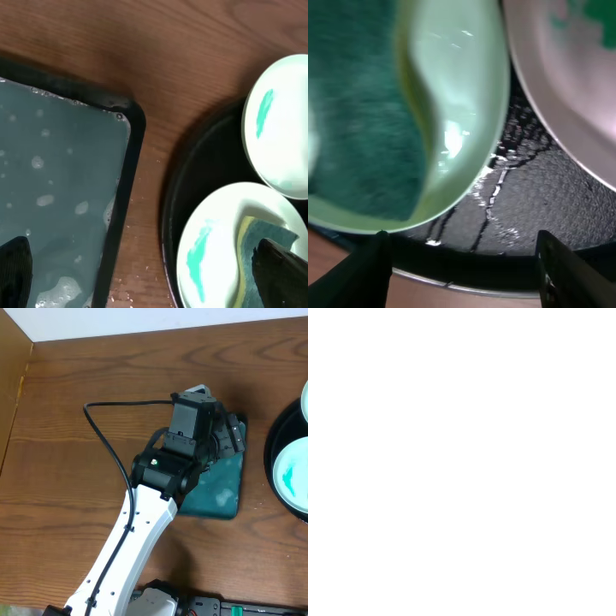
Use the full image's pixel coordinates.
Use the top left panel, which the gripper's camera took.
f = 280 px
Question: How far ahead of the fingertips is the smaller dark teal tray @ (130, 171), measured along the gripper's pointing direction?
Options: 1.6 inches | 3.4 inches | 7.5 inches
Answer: 7.5 inches

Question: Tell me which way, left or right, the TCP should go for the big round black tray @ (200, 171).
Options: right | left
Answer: right

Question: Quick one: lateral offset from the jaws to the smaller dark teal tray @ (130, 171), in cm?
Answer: Left 1.4 centimeters.

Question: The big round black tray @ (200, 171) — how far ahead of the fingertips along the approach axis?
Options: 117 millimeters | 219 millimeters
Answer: 219 millimeters

